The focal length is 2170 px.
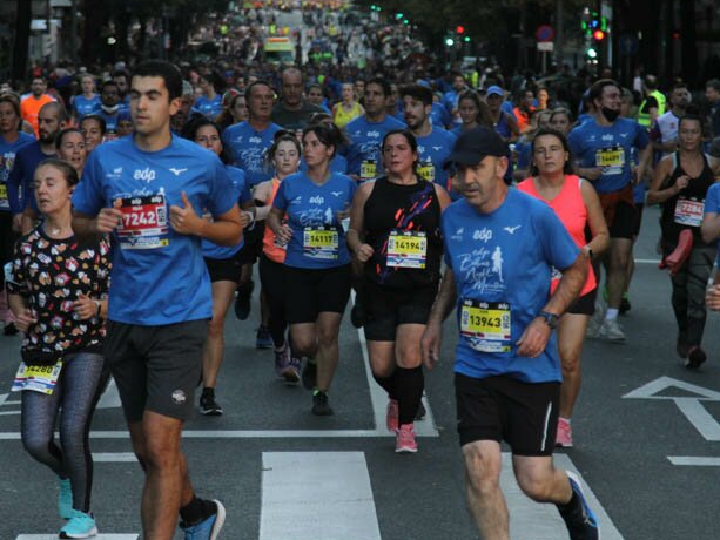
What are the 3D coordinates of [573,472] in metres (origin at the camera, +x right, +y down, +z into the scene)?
(1.06, 1.01, 10.83)

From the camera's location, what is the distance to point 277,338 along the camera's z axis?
13.8 metres

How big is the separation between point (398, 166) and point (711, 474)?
88.1 inches

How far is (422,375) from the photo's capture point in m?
11.3

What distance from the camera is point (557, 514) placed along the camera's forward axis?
31.8 ft

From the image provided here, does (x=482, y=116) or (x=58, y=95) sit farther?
(x=58, y=95)

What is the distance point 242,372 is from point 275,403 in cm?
139

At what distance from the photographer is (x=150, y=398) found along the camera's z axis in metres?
7.62

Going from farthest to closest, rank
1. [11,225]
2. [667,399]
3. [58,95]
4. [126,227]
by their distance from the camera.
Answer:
[58,95], [11,225], [667,399], [126,227]

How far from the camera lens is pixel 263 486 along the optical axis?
408 inches

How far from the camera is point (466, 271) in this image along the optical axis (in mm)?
8044

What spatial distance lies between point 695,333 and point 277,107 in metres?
5.87

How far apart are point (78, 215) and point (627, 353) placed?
26.9ft

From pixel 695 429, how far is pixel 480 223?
15.0ft

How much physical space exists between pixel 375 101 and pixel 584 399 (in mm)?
4115

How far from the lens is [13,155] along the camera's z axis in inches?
649

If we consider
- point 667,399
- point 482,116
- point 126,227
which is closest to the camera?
point 126,227

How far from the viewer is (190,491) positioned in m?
7.83

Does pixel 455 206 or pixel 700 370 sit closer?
pixel 455 206

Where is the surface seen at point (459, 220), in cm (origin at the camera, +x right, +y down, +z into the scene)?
(37, -19, 810)

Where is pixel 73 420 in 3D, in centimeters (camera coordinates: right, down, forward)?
(-117, 62, 882)

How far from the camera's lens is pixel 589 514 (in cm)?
818

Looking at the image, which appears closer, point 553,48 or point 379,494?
point 379,494
